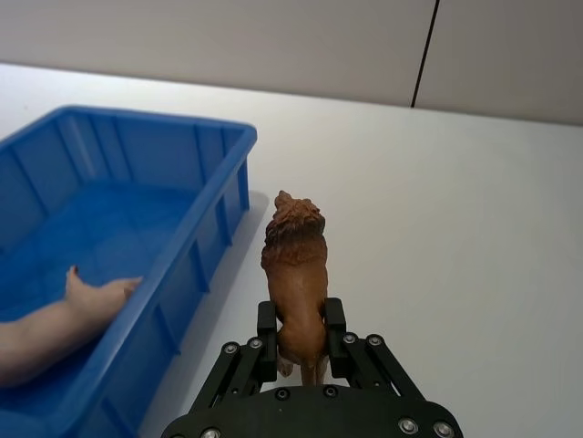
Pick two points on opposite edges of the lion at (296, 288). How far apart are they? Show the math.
Actual size ≈ 2.7 cm
Edges: (268, 289), (327, 287)
Size in pixels = √((327 - 268)² + (289 - 287)²) = 59 px
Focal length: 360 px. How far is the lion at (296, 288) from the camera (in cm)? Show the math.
Distance = focal length × actual size / size in pixels = 360 × 2.7 / 59 = 16.5 cm
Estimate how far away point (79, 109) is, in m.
0.306
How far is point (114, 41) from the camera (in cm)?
54.0
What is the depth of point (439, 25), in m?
0.432
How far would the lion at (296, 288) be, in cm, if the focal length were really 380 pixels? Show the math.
Distance = focal length × actual size / size in pixels = 380 × 2.7 / 59 = 17.4 cm
